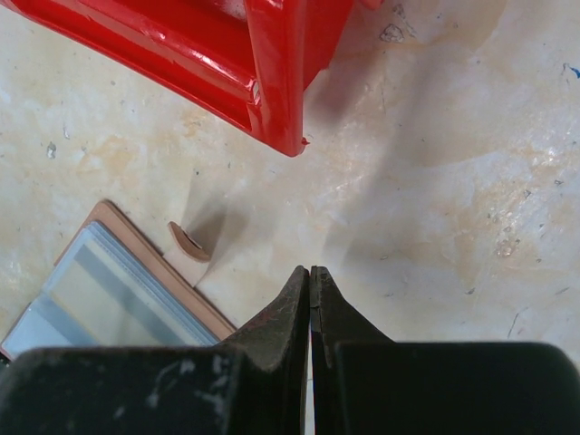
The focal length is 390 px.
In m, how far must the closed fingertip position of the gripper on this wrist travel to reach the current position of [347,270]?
0.024

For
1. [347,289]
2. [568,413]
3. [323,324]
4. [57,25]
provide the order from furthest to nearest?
[347,289] → [57,25] → [323,324] → [568,413]

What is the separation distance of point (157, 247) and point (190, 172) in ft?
0.152

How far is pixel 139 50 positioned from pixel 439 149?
0.104m

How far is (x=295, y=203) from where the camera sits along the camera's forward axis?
0.539ft

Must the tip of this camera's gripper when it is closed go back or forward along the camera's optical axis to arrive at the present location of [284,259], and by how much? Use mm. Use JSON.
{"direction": "forward", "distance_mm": 27}

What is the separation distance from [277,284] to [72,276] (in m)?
0.113

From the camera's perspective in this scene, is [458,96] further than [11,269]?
No

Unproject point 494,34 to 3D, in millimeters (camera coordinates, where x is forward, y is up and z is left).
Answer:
(119, 58, -65)

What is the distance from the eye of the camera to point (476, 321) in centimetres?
15.3

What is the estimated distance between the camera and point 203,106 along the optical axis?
0.422 feet

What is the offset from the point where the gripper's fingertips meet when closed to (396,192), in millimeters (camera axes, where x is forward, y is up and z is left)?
(-1, 31, -32)

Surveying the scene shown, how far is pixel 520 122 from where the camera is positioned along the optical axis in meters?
0.124

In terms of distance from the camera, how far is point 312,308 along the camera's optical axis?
0.103 metres

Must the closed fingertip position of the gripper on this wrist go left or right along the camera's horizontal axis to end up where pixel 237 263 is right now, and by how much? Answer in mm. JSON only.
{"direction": "left", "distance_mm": 33}

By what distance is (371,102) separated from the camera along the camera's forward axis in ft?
0.458

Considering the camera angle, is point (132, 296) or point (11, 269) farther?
point (11, 269)

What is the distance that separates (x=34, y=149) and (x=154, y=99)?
8.0 cm

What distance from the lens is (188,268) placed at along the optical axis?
0.197 m

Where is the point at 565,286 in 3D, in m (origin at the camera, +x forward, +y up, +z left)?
(0.136, -0.026, -0.102)

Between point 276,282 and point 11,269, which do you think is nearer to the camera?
point 276,282

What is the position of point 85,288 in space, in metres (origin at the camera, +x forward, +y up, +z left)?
(0.213, -0.037, 0.106)

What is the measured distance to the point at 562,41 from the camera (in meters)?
0.113

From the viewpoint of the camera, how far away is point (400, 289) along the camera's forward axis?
16.1 centimetres

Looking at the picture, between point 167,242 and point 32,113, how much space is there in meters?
0.090

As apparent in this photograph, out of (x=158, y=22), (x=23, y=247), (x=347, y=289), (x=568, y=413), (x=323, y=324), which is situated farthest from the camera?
(x=23, y=247)

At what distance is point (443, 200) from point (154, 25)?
0.110 metres
